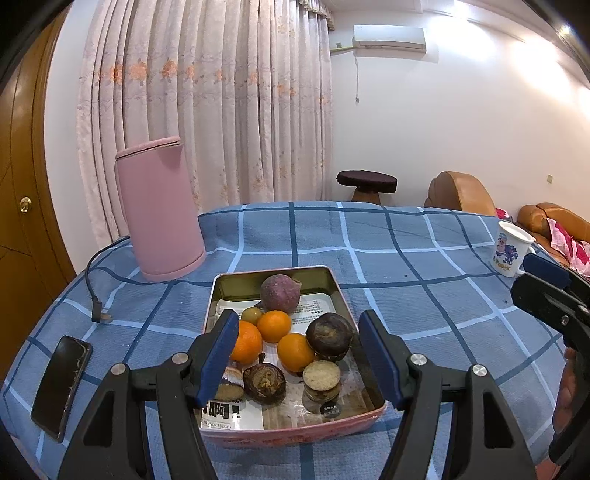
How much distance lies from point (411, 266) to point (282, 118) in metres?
1.64

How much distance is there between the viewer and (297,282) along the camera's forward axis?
29.7cm

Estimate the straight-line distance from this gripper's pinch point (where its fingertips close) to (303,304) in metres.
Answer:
0.17

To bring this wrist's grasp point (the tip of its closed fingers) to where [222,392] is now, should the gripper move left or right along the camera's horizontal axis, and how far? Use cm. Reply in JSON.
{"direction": "left", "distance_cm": 6.3}

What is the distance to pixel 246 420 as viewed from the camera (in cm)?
15.7

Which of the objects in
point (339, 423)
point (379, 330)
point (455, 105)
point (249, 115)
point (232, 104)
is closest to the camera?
point (379, 330)

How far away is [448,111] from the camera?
5.502ft

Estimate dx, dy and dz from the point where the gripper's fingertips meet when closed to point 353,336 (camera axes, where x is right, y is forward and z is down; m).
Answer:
(0.051, 0.064, 0.040)

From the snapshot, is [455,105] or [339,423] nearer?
[339,423]

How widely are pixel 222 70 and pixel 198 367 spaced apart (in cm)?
144.5

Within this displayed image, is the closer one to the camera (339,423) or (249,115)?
(339,423)

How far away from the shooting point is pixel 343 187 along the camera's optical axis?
2.60m

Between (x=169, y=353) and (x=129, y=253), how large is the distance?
0.29 meters

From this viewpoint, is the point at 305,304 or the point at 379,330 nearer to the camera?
the point at 379,330

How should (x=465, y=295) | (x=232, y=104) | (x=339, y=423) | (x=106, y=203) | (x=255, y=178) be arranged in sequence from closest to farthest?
(x=339, y=423) → (x=465, y=295) → (x=106, y=203) → (x=232, y=104) → (x=255, y=178)

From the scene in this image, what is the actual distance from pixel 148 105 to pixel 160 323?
0.99 m

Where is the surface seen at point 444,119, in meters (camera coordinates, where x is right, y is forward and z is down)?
(1.601, 1.753, -1.473)

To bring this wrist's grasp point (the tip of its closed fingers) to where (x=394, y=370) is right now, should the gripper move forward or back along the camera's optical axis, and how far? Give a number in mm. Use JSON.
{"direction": "back", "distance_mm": 60}

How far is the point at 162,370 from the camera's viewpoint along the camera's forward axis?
0.212 ft

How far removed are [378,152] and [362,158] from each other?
208 millimetres

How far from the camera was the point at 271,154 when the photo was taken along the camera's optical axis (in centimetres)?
155.9

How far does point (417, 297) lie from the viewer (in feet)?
0.99

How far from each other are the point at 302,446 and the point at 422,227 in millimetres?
476

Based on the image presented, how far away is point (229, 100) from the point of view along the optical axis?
1060 mm

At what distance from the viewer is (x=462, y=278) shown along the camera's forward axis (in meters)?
0.33

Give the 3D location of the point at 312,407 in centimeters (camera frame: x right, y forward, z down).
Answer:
(1.4, 17.1, 13.8)

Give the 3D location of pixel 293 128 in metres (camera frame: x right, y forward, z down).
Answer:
(-0.035, 1.746, -1.085)
